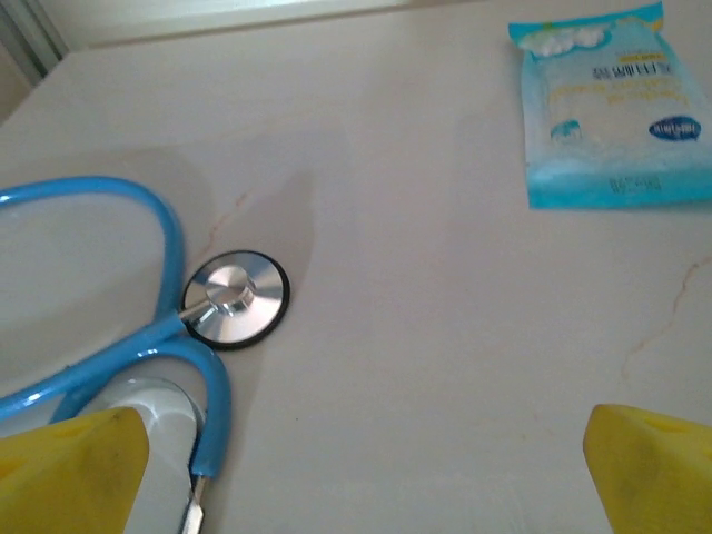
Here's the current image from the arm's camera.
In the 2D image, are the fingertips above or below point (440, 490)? above
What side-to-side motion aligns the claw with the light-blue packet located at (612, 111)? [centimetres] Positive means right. 13.5
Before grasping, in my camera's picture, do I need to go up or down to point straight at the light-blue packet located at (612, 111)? up
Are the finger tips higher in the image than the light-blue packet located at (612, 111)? no
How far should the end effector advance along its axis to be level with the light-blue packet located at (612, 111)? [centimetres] 17.7
